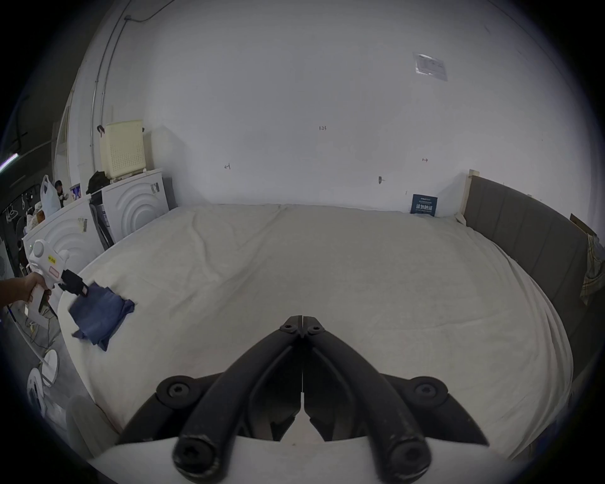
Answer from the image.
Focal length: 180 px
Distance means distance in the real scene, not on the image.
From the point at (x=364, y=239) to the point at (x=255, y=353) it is 63 cm.
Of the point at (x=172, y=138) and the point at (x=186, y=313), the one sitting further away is the point at (x=172, y=138).
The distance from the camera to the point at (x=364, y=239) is 64 cm.
